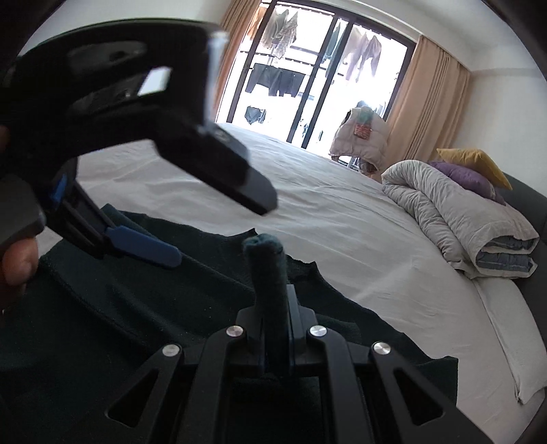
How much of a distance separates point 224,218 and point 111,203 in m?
0.192

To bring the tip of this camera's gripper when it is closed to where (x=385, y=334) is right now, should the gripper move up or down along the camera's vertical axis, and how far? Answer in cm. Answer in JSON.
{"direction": "down", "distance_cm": 8.5}

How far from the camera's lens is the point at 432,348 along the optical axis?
0.234m

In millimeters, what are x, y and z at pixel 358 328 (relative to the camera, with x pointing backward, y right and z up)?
(-220, 99, -108)

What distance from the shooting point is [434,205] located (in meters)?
0.752

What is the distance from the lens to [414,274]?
40.9 cm

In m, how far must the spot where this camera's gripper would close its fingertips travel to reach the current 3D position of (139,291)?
0.126

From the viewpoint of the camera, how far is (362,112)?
163.1 centimetres

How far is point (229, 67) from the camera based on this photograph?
5.589ft

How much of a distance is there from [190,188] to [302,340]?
0.362 meters

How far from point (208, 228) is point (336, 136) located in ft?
6.349

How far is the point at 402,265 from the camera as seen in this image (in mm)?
421

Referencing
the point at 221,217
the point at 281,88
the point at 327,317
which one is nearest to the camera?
the point at 327,317

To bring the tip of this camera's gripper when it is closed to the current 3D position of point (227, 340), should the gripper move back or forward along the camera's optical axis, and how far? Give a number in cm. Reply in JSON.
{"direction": "back", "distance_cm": 5.6}

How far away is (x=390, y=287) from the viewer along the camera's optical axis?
33.4 centimetres

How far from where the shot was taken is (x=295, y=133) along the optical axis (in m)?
2.381

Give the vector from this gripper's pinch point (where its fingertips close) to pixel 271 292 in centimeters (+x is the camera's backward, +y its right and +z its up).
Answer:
(5.4, -0.2, 1.6)

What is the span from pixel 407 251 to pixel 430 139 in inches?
81.62

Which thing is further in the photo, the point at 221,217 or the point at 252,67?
the point at 252,67

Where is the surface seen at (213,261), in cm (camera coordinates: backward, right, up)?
(-23.2, -6.9, -2.7)

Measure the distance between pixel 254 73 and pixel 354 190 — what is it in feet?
7.708

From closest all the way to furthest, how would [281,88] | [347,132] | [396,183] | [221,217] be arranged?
[221,217]
[396,183]
[347,132]
[281,88]

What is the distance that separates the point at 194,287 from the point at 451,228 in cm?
88.8

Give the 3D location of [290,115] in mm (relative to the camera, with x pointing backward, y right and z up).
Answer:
(-2384, 198, 1564)

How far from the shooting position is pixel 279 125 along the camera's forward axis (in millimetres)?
2474

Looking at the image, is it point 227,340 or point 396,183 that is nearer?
point 227,340
